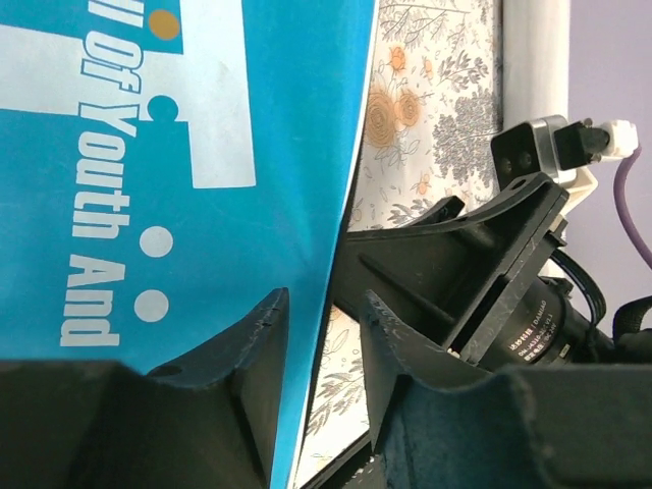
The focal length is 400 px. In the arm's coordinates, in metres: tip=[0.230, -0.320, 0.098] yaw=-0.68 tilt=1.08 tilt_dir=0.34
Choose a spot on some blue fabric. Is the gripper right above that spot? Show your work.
Blue fabric: at (248, 241)
Going straight down, the gripper lands at: (288, 294)
Gap right in the image ~ -0.011 m
Gap up in the image ~ 0.021 m
Image right, in the arm's axes = (cos(yaw), sin(yaw)) = (cos(-0.68), sin(-0.68)) = (0.778, -0.629)
Image up, in the arm's axes = (-sin(yaw), cos(yaw)) = (0.629, 0.778)
Move = gap right * image right + gap up * image up = -0.011 * (0.778, -0.629) + 0.021 * (0.629, 0.778) = (0.005, 0.023) m
Goal = tip + move = (0.230, -0.320) + (0.005, 0.023) = (0.235, -0.297) m
Distance to move = sqrt(0.005**2 + 0.023**2) = 0.024 m
Lined up (within 0.02 m)? 0.024 >= 0.02, so no
